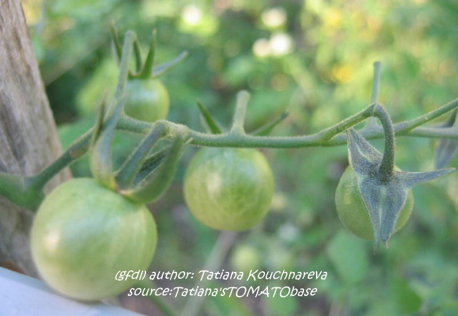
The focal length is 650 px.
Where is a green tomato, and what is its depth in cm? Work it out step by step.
Position in the image: (91, 240)
Edges: (31, 239), (156, 240)
Span in pixels = sqrt((156 - 31)^2 + (240 - 239)^2) = 125 px
Physical span: about 2.2 cm
Depth = focal length * physical span / span in pixels = 650 * 2.2 / 125 = 11.4 cm
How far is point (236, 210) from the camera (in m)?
0.152
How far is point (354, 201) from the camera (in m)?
0.127
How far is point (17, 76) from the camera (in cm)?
13.8
